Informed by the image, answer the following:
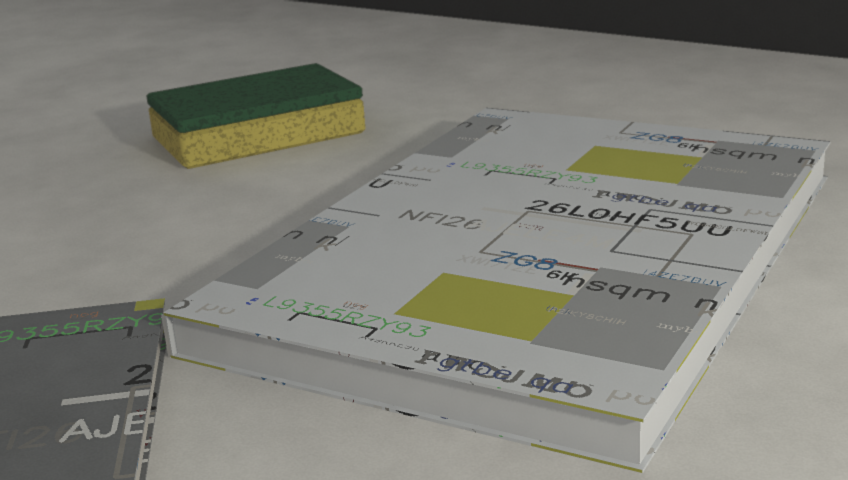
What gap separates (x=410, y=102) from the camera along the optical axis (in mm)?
623

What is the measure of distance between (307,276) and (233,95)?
0.209 meters

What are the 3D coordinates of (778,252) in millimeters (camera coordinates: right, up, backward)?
(127, -4, -415)

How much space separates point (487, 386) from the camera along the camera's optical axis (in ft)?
1.025

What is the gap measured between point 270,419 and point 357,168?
0.214 m

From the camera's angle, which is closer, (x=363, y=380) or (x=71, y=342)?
(x=363, y=380)

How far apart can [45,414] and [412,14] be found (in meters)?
0.556

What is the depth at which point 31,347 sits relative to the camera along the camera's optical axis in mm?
362

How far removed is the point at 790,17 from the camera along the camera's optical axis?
0.662 metres

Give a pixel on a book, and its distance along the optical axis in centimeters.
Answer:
(520, 279), 37.2 centimeters

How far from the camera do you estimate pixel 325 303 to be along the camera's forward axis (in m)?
0.364

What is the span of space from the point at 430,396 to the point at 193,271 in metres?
0.143

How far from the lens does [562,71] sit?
66.2 cm

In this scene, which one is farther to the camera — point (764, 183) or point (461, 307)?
point (764, 183)

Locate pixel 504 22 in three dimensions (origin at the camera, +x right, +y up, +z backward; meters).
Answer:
(0.055, 0.148, -0.785)

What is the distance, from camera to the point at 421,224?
0.420 meters

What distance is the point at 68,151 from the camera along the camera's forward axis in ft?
1.902
